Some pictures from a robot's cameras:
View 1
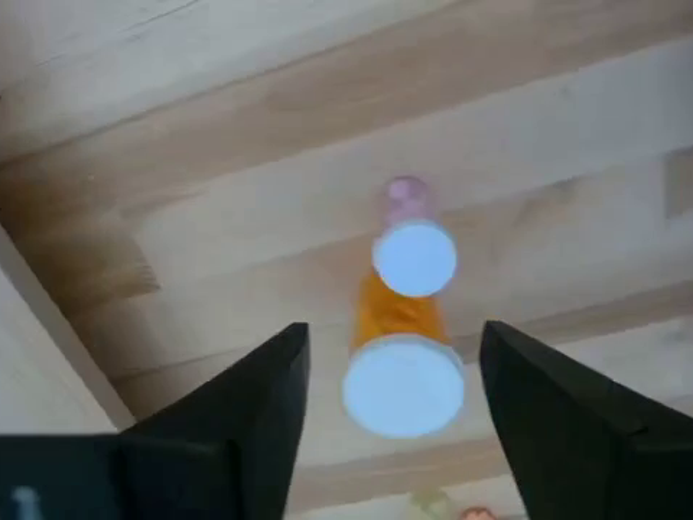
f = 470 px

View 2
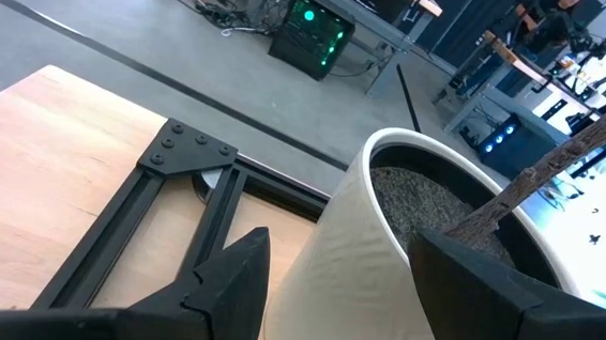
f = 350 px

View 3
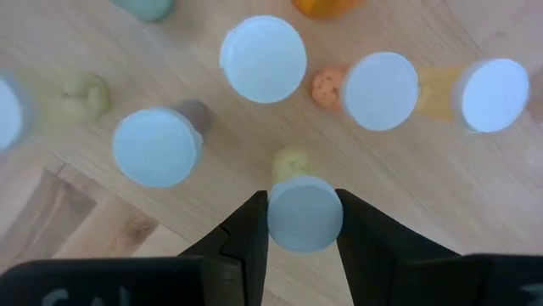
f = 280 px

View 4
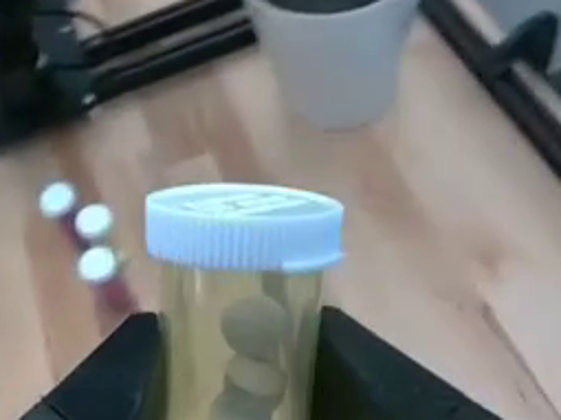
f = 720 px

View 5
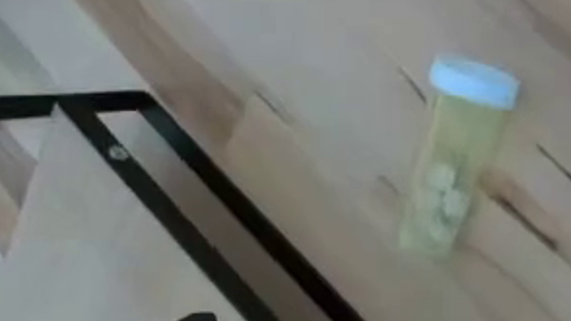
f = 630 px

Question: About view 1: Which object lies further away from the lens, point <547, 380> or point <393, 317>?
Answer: Checking point <547, 380> against point <393, 317>, the farther from the camera turns out to be point <393, 317>.

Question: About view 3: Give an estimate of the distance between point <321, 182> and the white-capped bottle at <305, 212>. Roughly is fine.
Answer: Taking depth into account, point <321, 182> and the white-capped bottle at <305, 212> are 1 centimeter apart.

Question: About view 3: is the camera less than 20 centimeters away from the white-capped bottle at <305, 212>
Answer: yes

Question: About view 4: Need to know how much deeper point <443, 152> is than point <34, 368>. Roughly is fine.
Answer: Relative to the camera, point <443, 152> is deeper than point <34, 368> by 8 centimeters.

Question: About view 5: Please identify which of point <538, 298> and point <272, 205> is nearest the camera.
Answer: Comparing point <538, 298> with point <272, 205>, the nearer to the camera is point <538, 298>.

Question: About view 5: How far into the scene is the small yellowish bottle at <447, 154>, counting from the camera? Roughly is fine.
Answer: Relative to the camera, the small yellowish bottle at <447, 154> sits at a depth of 21 centimeters.

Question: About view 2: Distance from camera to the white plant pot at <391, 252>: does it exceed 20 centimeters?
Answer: no

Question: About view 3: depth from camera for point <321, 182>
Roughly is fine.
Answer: The depth of point <321, 182> is 9 centimeters.

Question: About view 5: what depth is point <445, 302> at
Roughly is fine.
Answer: In camera coordinates, point <445, 302> has a depth of 22 centimeters.

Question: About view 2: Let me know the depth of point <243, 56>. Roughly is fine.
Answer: The depth of point <243, 56> is 248 centimeters.

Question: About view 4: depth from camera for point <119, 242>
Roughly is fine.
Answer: The distance between the lens and point <119, 242> is 57 centimeters.

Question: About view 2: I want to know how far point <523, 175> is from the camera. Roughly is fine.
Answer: Point <523, 175> appears at a camera distance of 14 centimeters.

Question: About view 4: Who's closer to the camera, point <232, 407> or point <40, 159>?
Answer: Checking point <232, 407> against point <40, 159>, the one with less depth is point <232, 407>.

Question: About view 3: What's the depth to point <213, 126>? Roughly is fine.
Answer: Point <213, 126> lies at roughly 15 centimeters from the camera.

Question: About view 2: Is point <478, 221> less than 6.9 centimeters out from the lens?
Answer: no

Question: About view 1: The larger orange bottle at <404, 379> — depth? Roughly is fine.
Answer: Relative to the camera, the larger orange bottle at <404, 379> sits at a depth of 17 centimeters.

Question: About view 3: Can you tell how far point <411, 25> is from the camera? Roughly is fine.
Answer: Relative to the camera, point <411, 25> sits at a depth of 15 centimeters.

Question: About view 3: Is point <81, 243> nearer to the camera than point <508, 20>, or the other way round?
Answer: When point <508, 20> and point <81, 243> are compared by distance to the camera, the closer is point <508, 20>.

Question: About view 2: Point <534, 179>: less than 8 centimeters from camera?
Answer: no

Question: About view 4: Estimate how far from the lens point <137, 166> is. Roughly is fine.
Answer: Point <137, 166> appears at a camera distance of 61 centimeters.

